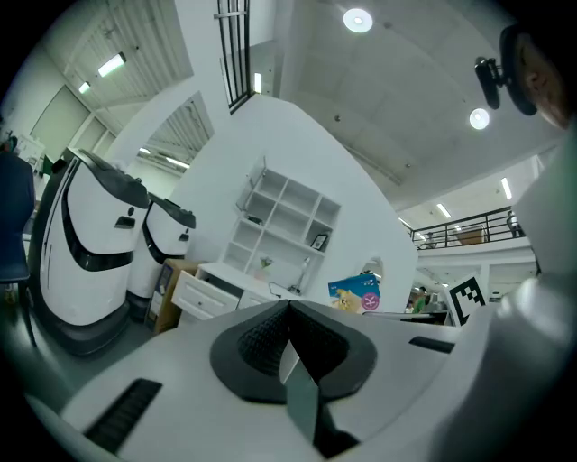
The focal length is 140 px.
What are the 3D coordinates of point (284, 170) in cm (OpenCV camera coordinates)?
(-3.6, -83.2, 172.7)

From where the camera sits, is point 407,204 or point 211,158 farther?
point 407,204

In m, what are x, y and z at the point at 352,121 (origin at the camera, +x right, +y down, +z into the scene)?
(2.117, -3.654, 3.464)

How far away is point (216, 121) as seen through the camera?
5.224ft

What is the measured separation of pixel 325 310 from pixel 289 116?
2784 millimetres

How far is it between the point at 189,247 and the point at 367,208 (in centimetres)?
241.8

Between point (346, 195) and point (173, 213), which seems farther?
point (346, 195)

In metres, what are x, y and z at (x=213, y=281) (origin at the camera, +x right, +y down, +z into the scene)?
(-0.662, 0.430, 1.102)

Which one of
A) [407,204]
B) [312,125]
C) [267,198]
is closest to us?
[267,198]

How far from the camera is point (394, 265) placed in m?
1.723

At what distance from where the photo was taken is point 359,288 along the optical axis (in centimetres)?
20.4

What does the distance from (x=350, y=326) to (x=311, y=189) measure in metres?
1.530

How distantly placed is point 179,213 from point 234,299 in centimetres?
87.0

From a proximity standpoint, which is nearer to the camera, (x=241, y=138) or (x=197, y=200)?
(x=197, y=200)

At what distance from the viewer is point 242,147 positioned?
1.720m

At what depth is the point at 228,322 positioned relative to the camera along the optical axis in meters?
0.069

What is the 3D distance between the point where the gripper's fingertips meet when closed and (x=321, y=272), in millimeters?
1558

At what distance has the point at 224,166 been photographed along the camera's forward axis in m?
1.638

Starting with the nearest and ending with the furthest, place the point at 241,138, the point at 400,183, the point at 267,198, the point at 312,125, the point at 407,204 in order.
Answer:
the point at 267,198
the point at 241,138
the point at 312,125
the point at 407,204
the point at 400,183

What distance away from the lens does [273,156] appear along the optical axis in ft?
5.729

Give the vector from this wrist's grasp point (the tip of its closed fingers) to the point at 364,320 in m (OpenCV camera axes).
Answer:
(0.039, -0.001, -0.043)

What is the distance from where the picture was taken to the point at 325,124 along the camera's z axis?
389.2 cm

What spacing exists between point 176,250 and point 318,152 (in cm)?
217.7

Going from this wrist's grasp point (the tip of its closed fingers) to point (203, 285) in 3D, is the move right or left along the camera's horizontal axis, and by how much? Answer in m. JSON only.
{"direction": "left", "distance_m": 0.474}

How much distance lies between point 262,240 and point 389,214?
1.963 meters

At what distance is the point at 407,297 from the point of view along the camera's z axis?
5.463 feet

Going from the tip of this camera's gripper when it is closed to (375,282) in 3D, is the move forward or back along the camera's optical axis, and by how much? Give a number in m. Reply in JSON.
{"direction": "forward", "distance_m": 0.090}
